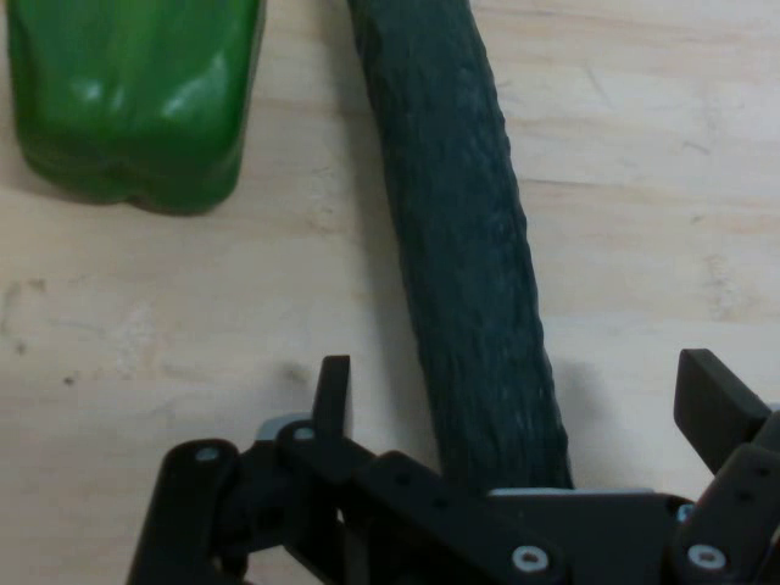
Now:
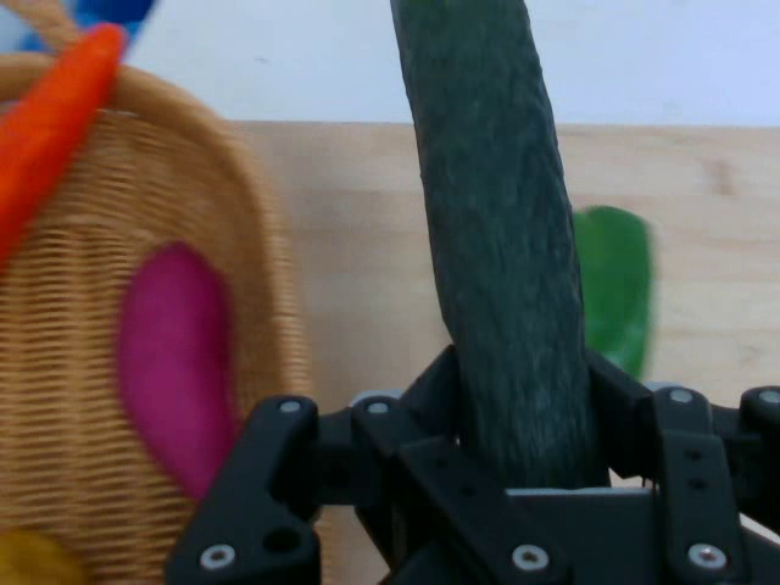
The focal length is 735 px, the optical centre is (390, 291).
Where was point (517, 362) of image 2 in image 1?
moved
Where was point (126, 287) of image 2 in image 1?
out of view
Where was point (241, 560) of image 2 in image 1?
on the gripper
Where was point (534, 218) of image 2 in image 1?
moved
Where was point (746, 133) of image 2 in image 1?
out of view
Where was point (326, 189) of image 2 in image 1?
out of view
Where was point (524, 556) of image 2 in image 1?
on the gripper
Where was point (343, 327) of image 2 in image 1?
out of view
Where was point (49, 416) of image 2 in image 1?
out of view
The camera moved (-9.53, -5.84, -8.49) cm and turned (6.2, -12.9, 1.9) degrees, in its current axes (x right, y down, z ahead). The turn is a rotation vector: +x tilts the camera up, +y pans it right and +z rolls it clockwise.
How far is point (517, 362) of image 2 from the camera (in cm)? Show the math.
Match in image 1: it moved, so can't triangulate
Estimated depth ≈ 15.9 cm
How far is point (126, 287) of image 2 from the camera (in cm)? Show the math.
Match in image 1: out of view, so can't triangulate
Estimated depth ≈ 32.4 cm
